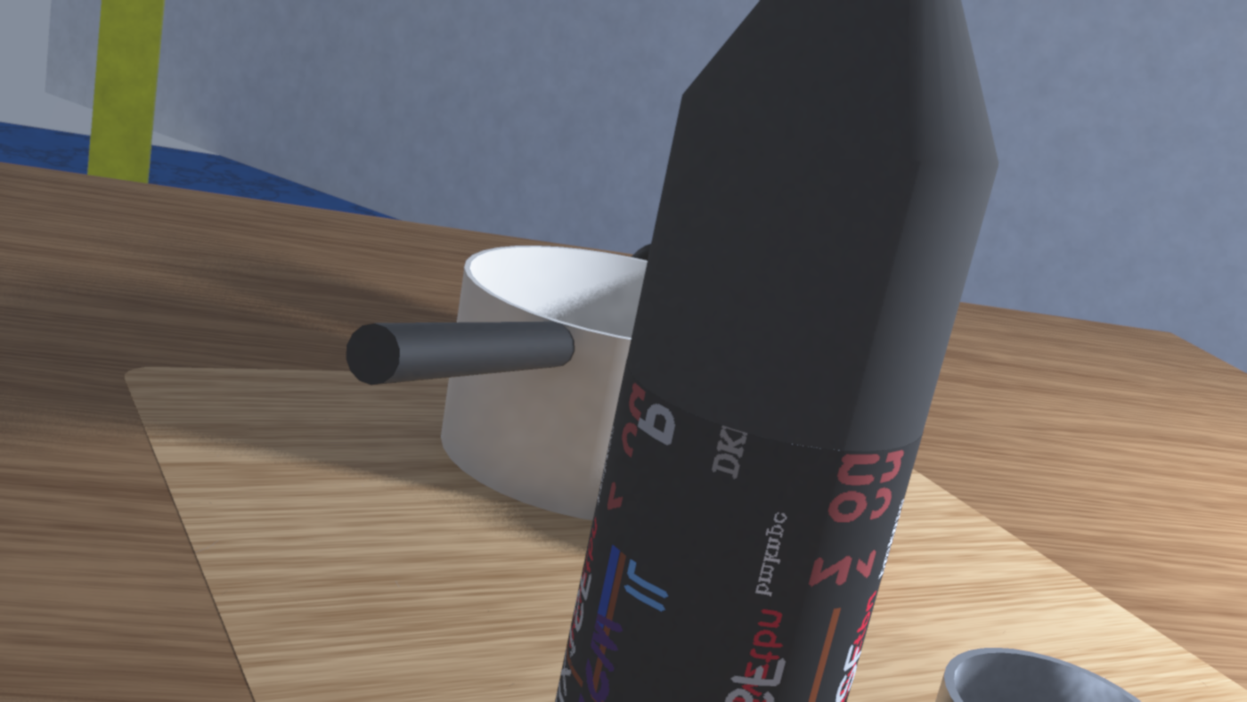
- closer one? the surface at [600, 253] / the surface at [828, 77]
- the surface at [828, 77]
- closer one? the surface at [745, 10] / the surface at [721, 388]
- the surface at [721, 388]
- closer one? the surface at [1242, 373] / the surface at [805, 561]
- the surface at [805, 561]
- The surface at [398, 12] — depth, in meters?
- 4.322 meters
